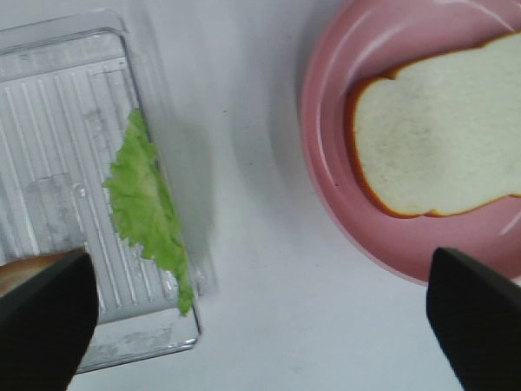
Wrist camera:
Robot, is the plate at pixel (398, 22) under 4 inches from your finger tips? Format: JSON

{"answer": false}

how far is the lettuce at pixel (145, 218) off the gripper centerline, left or right? Answer in inches. Format: JSON Count left as positive.

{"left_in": 2.9}

how far in front of the tool tip is the lettuce at pixel (145, 218), along the approach
Answer in inches. Format: JSON

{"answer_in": 5.9}

